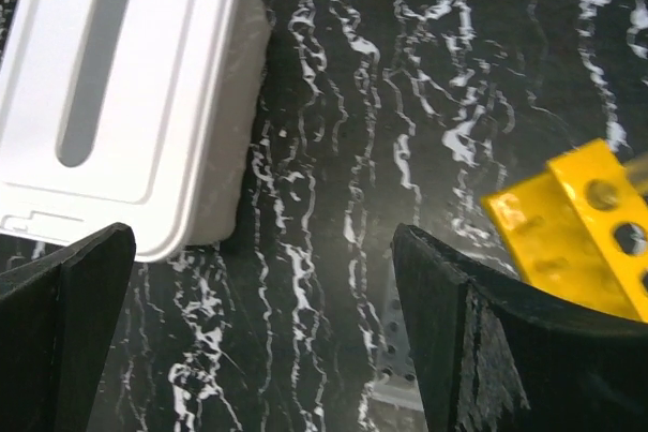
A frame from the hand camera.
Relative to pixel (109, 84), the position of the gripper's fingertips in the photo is lower.
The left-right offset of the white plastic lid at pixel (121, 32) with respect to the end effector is 121 millimeters left.
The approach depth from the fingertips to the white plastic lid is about 251 millimeters.
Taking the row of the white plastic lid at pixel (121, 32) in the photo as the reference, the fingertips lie below it.
